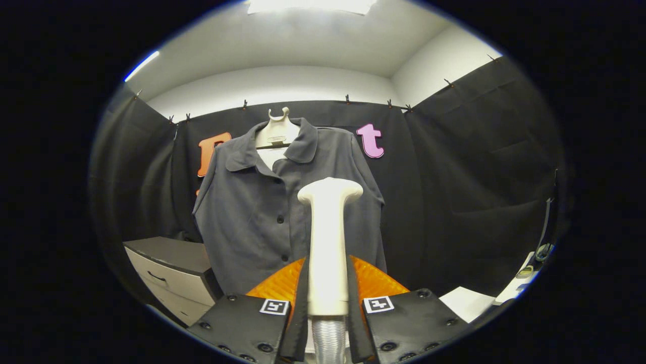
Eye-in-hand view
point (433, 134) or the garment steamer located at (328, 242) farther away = Point (433, 134)
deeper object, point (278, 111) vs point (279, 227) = Point (278, 111)
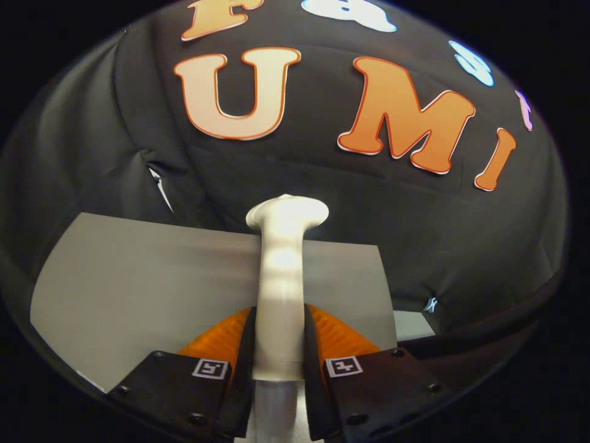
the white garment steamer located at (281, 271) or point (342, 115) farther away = Point (342, 115)
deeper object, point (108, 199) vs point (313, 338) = Point (108, 199)
